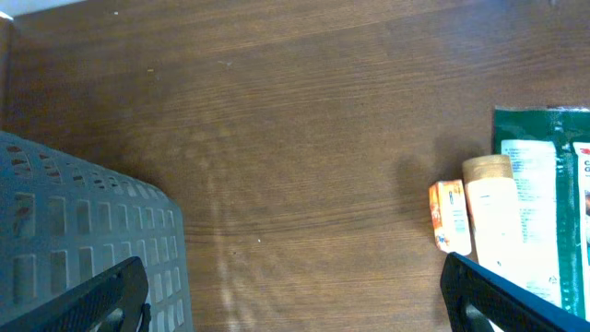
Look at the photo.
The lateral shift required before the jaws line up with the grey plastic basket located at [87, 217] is 16cm to the left.
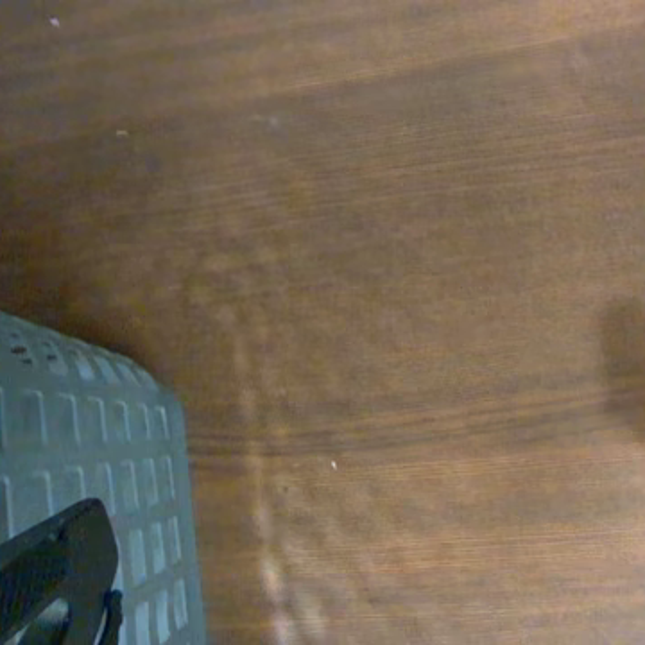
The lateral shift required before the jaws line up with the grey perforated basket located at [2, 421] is 16cm to the left.
